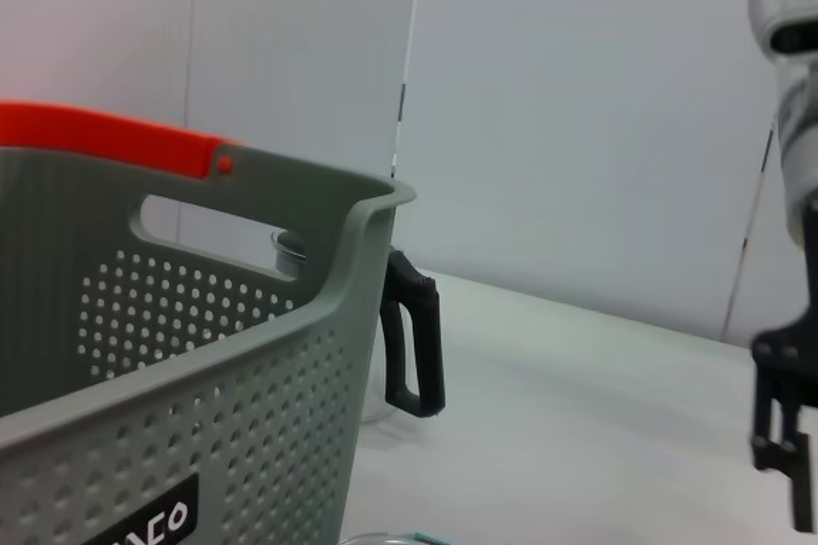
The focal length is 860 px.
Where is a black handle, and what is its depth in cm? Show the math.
Pixel: (410, 289)
Edge pixels: (406, 258), (416, 416)
Size in pixels = √((416 − 406)² + (416 − 258)²) = 158 px
True size ≈ 10.4 cm
Distance = focal length × true size / size in pixels = 860 × 10.4 / 158 = 56.6 cm
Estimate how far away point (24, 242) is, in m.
0.48
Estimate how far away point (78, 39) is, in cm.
52.3
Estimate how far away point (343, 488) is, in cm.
39.9
